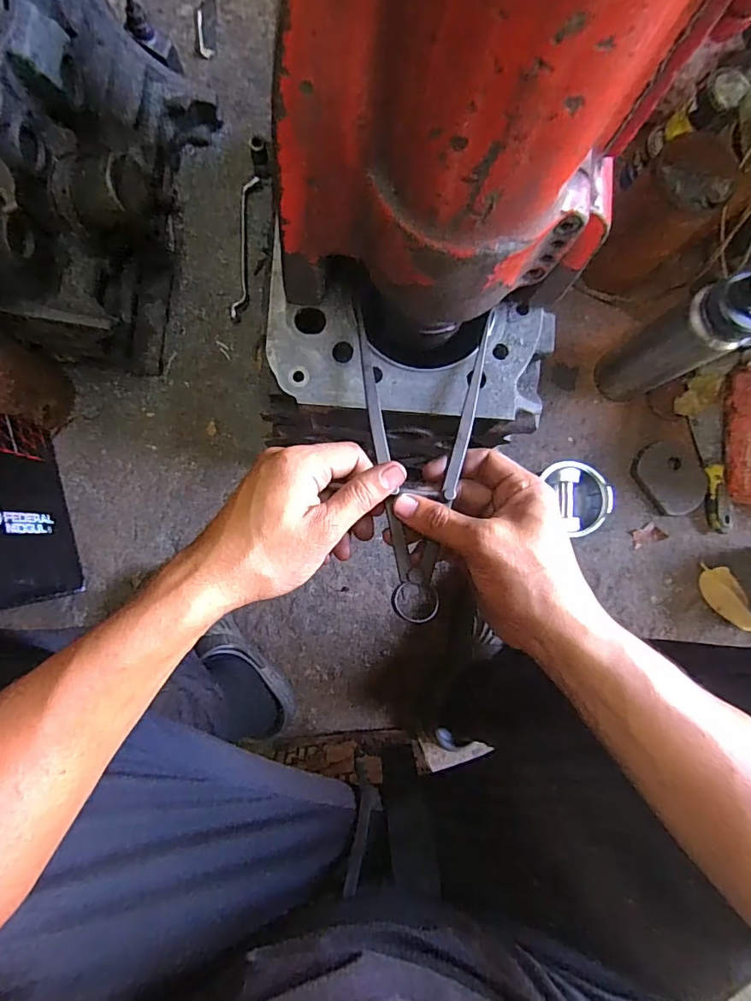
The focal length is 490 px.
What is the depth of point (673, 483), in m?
0.739
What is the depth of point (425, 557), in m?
0.310
